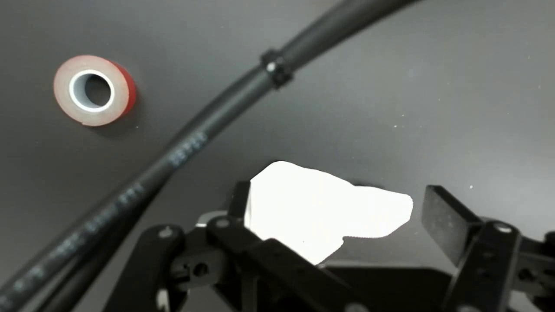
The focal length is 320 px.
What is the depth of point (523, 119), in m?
0.350
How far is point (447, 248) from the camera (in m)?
0.138
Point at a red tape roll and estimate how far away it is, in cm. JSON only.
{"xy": [83, 66], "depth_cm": 23.9}
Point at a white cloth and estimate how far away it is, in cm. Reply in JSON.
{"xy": [311, 209], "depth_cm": 32.7}
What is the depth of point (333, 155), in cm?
31.9
